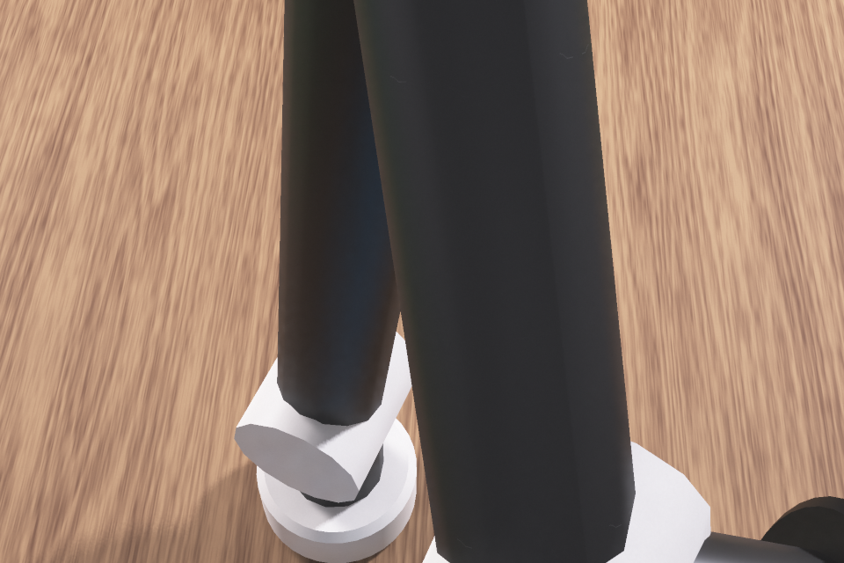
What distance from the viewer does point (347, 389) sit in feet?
1.47

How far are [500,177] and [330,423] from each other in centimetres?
27.4

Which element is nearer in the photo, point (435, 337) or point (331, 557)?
point (435, 337)

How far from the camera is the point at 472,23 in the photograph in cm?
20.8

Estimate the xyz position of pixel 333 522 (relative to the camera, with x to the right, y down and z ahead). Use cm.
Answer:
(-4.2, 11.3, 54.7)

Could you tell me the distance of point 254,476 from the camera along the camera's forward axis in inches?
23.48

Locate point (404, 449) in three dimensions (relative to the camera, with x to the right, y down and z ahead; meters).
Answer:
(-0.008, 0.082, 0.567)

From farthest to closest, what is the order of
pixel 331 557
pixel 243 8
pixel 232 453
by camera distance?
pixel 243 8 > pixel 232 453 > pixel 331 557

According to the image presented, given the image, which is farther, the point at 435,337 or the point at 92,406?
the point at 92,406

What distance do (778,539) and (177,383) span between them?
1.289 ft

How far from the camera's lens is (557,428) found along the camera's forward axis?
0.758ft

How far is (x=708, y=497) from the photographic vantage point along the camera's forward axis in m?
0.59

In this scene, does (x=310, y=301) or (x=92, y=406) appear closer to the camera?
(x=310, y=301)

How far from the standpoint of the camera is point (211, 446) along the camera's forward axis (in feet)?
1.99

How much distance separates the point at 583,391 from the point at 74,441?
0.43 m

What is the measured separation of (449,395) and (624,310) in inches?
17.10

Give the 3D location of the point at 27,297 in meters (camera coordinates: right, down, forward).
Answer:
(-0.223, 0.009, 0.654)

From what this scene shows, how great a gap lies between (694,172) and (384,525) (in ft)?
1.00

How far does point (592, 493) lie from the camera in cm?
23.7

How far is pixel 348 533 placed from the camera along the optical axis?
0.55 m

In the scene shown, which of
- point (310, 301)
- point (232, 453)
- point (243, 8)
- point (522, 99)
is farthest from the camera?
point (243, 8)

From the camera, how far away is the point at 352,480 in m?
0.48

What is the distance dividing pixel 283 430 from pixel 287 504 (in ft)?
0.31
